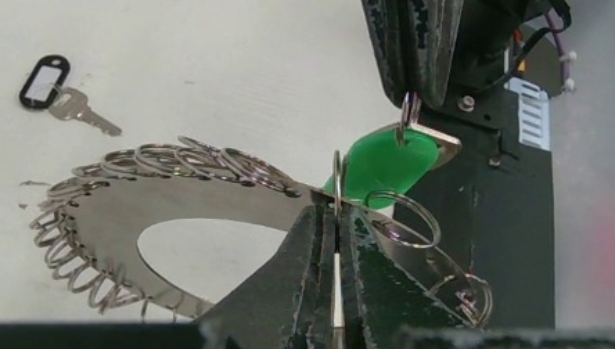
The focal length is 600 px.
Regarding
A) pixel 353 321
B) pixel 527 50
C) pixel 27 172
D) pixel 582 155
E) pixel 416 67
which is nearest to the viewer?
pixel 353 321

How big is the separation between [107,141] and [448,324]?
1.187 feet

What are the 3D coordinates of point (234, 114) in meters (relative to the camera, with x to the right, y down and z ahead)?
(-0.052, -0.044, 0.438)

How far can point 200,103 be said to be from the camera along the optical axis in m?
0.436

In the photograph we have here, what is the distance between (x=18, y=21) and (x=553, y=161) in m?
0.429

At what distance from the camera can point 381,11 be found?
12.1 centimetres

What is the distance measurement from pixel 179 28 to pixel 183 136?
100 millimetres

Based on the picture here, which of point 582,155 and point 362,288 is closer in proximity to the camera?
point 362,288

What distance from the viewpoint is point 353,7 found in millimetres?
522

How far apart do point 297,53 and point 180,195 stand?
0.335m

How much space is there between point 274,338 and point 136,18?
17.03 inches

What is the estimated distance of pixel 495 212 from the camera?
0.451 meters

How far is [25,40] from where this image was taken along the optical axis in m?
0.429

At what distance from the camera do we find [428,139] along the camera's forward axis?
0.142m

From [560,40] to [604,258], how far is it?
8.77 inches

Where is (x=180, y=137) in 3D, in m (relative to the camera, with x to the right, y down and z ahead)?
(-0.086, -0.026, 0.417)

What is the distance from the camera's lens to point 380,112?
18.52 inches

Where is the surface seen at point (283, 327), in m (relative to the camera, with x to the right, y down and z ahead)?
(-0.003, 0.019, 0.077)

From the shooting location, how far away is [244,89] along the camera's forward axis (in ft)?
1.477

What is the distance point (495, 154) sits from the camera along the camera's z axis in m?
0.479

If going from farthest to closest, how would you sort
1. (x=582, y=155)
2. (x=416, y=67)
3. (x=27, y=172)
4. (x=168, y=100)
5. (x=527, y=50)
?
(x=527, y=50)
(x=582, y=155)
(x=168, y=100)
(x=27, y=172)
(x=416, y=67)
